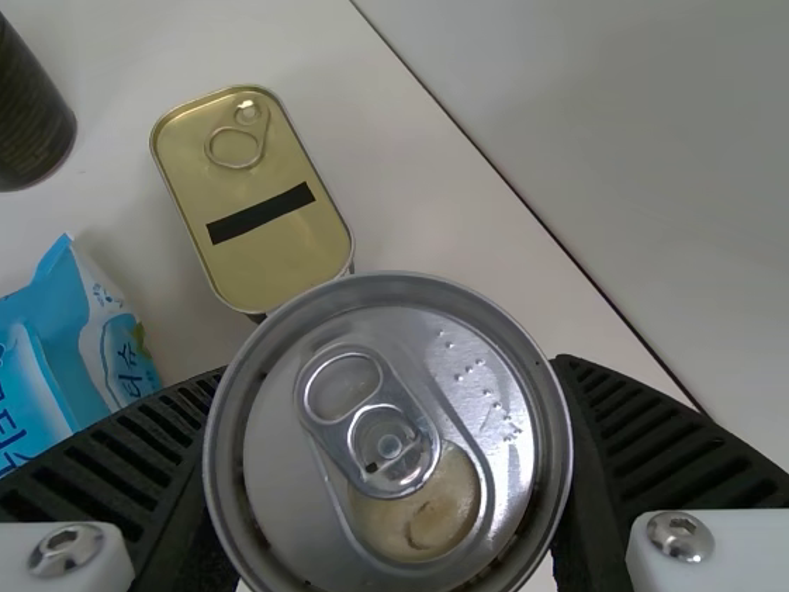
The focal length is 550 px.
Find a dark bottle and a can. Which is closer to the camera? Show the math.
Dark bottle: at (34, 120), depth ~ 24.7 cm
Can: at (387, 456), depth ~ 8.3 cm
Comparison: 8.3 < 24.7
Closer to the camera: can
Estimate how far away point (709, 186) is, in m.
0.276
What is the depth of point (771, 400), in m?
0.247
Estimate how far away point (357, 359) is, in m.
0.087
